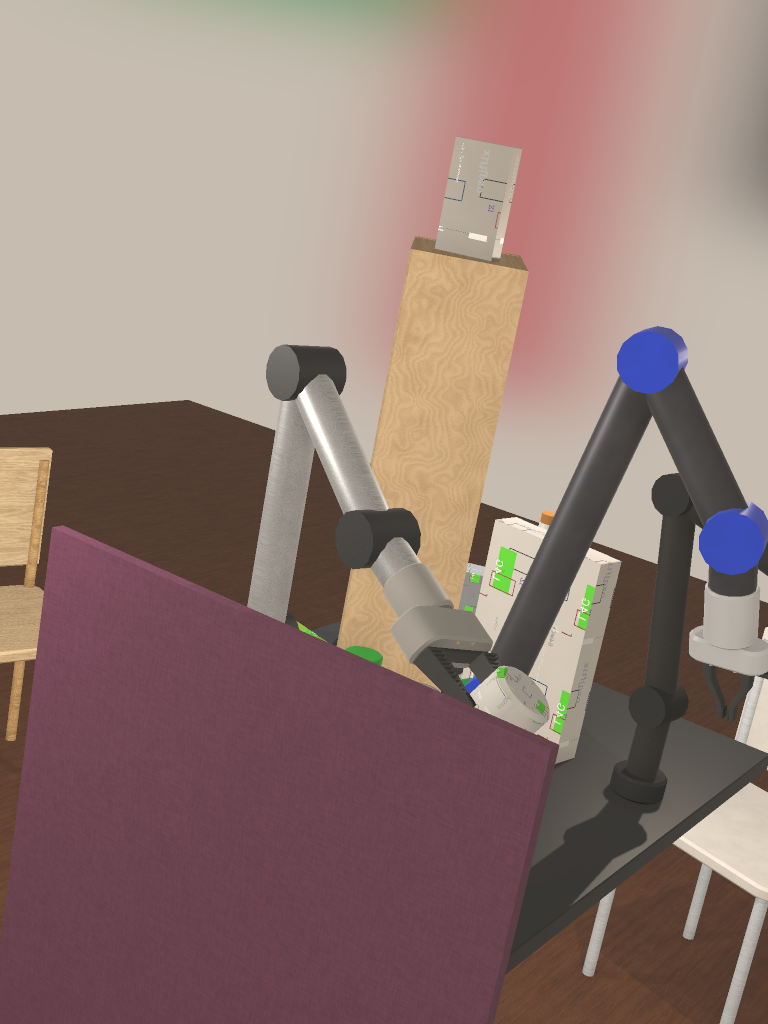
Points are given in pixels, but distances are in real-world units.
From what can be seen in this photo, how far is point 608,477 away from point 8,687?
112.52 inches

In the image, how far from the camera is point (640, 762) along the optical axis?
205.9cm

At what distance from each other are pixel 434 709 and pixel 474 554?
4.922 metres

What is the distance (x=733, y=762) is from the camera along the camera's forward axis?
2.272 m

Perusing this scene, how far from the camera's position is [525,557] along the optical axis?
7.044 ft

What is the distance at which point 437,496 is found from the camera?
2157 millimetres

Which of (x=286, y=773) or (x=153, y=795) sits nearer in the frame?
(x=286, y=773)

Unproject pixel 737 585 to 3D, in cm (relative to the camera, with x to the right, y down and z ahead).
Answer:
(44.5, 9.3, 175.4)

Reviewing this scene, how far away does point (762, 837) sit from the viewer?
3.137 m

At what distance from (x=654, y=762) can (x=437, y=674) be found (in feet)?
1.829

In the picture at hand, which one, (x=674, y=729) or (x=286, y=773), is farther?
(x=674, y=729)

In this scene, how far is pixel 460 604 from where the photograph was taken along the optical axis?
2466mm

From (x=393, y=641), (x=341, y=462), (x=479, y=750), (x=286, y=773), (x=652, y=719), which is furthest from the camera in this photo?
(x=393, y=641)

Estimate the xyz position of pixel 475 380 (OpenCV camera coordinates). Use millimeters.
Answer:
(138, -199, 2107)

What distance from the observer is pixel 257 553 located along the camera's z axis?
1.980m

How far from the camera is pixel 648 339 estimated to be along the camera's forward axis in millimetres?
1758

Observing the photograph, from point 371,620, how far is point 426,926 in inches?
26.49
